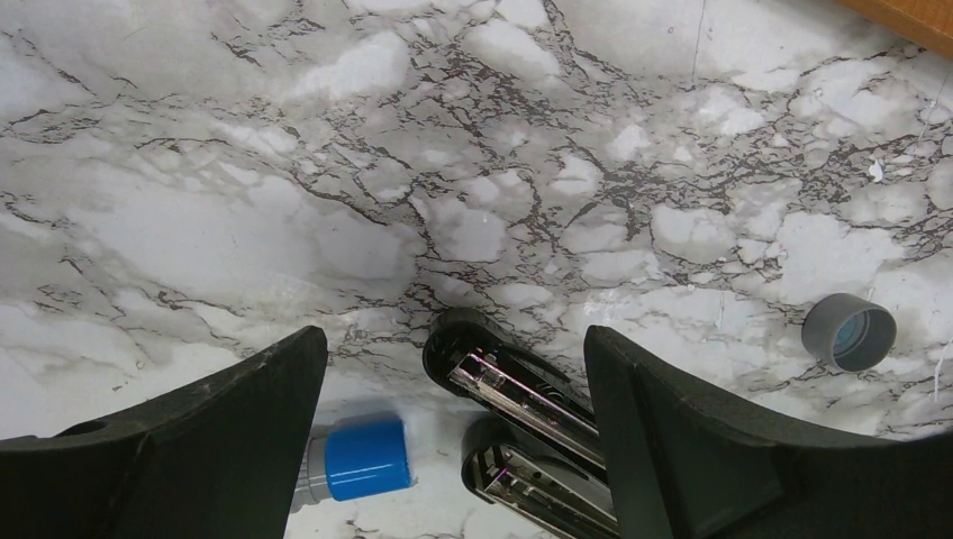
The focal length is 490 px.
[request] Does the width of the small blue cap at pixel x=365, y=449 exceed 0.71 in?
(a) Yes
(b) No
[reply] (a)
